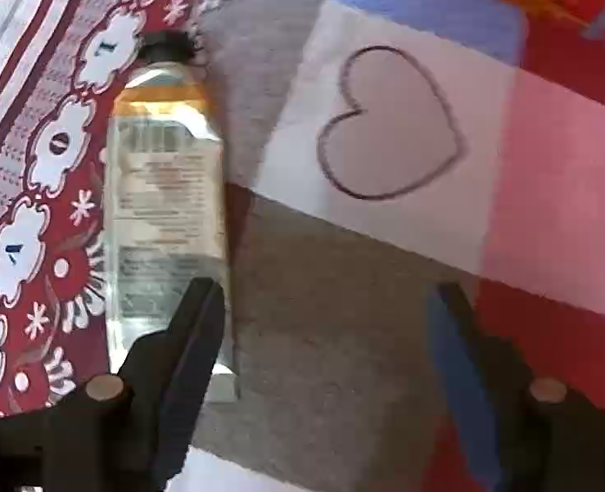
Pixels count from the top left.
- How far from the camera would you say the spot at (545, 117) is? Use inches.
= 6.4
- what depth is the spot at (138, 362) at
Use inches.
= 3.6
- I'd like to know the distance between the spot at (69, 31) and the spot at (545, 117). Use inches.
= 7.2
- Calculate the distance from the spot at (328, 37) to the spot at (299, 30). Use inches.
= 0.4
